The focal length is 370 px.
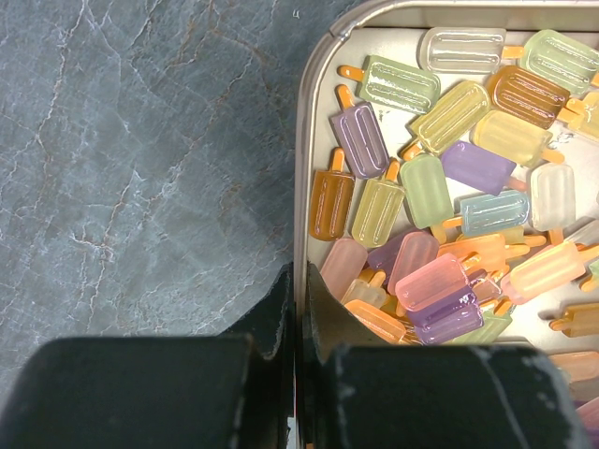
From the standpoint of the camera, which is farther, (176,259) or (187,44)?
(176,259)

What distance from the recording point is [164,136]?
0.157m

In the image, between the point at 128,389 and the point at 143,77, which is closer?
the point at 128,389

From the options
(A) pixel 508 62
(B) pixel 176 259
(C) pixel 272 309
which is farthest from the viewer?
(B) pixel 176 259

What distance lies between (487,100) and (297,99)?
0.237 ft

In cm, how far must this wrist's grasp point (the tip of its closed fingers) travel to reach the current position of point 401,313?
4.8

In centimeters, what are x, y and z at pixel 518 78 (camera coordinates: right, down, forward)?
(7.8, -5.4, 13.2)

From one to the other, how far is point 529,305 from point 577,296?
23 mm

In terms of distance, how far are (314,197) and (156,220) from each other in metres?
0.078

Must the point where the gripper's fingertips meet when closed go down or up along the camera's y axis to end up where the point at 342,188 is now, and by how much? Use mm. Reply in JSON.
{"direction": "up", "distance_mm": 33}

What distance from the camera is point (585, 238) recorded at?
154 mm

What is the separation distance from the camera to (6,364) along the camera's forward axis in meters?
0.210

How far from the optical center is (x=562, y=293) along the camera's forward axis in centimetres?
16.3

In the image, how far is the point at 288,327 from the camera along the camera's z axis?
0.280 feet

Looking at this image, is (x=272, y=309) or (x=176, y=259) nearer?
(x=272, y=309)

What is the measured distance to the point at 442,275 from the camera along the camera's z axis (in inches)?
6.00

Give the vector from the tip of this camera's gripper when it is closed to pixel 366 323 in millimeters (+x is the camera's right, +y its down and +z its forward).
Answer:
(28, 23, 9)

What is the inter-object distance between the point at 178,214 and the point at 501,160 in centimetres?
14.0

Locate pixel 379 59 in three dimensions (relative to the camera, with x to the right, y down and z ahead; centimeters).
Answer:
(2.7, -6.0, 13.2)

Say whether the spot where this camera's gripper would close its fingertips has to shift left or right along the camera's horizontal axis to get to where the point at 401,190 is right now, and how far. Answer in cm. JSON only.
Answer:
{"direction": "right", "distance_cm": 3.9}

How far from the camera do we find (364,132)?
138 mm

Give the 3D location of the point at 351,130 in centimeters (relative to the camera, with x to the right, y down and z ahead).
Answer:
(1.8, -3.6, 13.8)

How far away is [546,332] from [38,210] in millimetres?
247

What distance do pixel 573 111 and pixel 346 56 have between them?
0.286 ft

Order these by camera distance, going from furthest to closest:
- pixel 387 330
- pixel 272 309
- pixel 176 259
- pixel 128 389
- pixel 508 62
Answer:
1. pixel 176 259
2. pixel 387 330
3. pixel 508 62
4. pixel 272 309
5. pixel 128 389

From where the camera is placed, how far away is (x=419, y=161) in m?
0.141

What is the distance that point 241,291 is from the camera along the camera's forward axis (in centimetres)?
18.5
